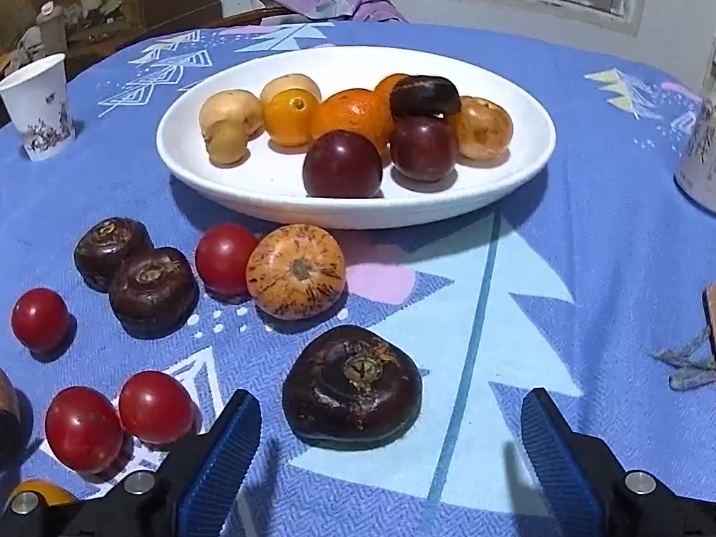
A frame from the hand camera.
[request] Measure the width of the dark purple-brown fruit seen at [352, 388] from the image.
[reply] 0.044 meters
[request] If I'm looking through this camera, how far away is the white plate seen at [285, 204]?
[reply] It's 0.175 meters away.
